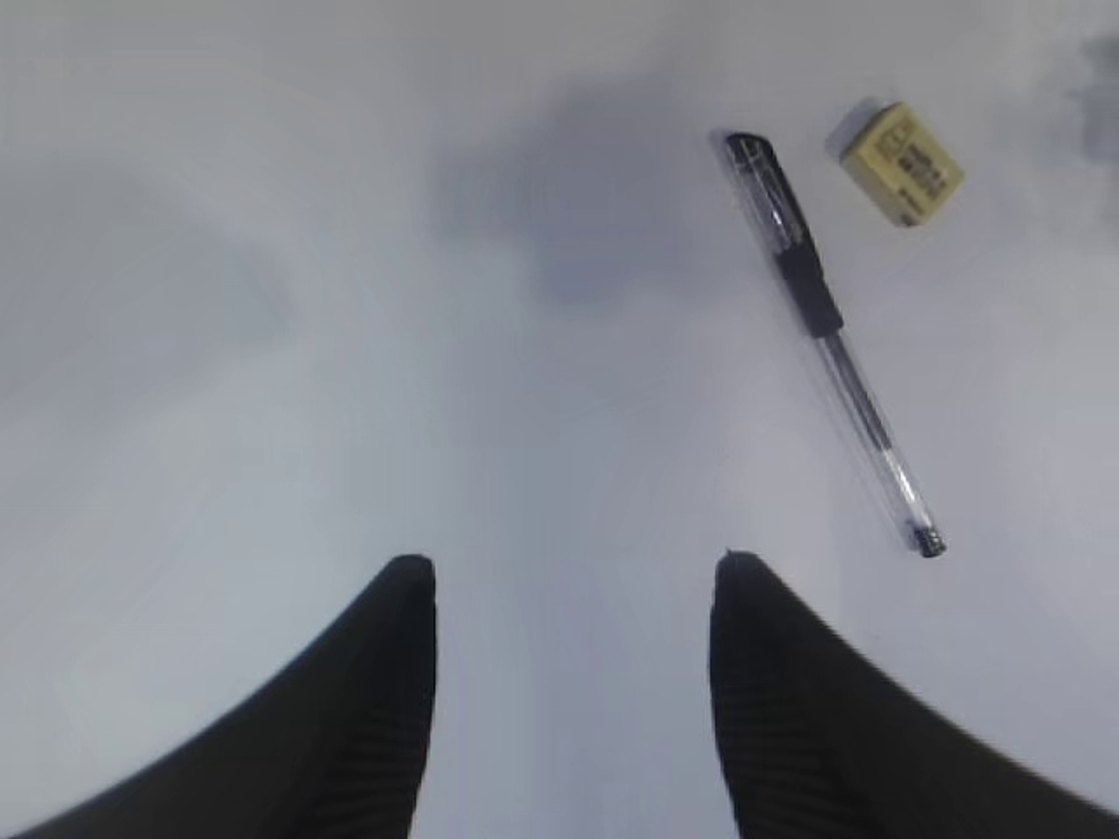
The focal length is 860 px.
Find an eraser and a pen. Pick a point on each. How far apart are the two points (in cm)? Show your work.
Eraser: pixel (901, 161), depth ≈ 26.4 cm
Pen: pixel (833, 341), depth ≈ 27.4 cm
Offset across the image ≈ 5.7 cm
Depth offset = 27.4 − 26.4 = 1.0 cm
Total distance = √(offset across the image² + depth offset²) = √(5.7² + 1.0²) = 5.8 cm
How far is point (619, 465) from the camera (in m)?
0.27
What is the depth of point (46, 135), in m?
0.23
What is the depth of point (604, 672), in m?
0.27
